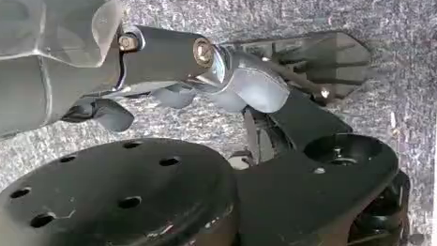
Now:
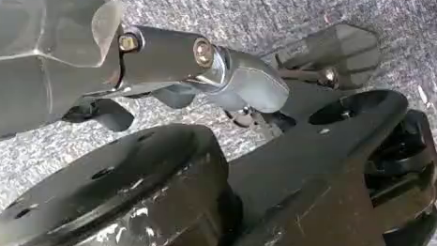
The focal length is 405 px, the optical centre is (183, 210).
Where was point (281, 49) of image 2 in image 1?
[279, 39]
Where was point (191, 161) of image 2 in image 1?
[218, 213]
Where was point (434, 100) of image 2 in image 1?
[401, 128]
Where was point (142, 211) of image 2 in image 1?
out of view
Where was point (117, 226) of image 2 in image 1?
out of view
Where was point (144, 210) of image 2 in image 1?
out of view
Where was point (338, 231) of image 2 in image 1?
out of view
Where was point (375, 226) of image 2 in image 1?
out of view
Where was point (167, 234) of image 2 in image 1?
out of view
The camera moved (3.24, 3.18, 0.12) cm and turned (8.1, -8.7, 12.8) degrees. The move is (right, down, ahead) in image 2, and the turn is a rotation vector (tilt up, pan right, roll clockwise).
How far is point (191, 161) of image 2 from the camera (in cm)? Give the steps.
Same point in image 1: (218, 213)
Lens distortion: small
Without the rotation = (218, 213) rotated by (-8.1, 8.7, -12.8) degrees = (288, 256)
Disparity in x = 288 − 191 = 97 px
Pixels from centre = 288 − 183 = 105 px
Depth = (focal length × move right − pixels from centre × move ahead) ÷ disparity = (405 × 3.24 − 105 × 0.12) ÷ 97 = (1312.2 − 12.6) ÷ 97 = 1299.6 ÷ 97 = 13.4 cm
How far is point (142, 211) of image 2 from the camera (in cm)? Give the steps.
Same point in image 1: out of view, so can't triangulate
Depth by eye ≈ 12.4 cm
